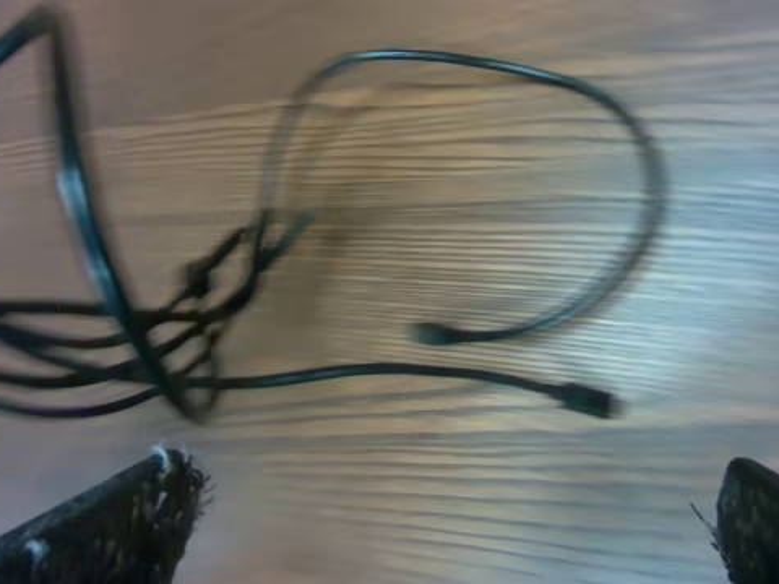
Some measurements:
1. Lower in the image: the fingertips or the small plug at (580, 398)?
the fingertips
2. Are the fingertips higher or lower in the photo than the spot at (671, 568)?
higher
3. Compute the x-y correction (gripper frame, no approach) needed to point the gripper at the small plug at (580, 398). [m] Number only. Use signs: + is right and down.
[0.052, 0.076]
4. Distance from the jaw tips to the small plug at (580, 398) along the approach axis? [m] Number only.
0.129
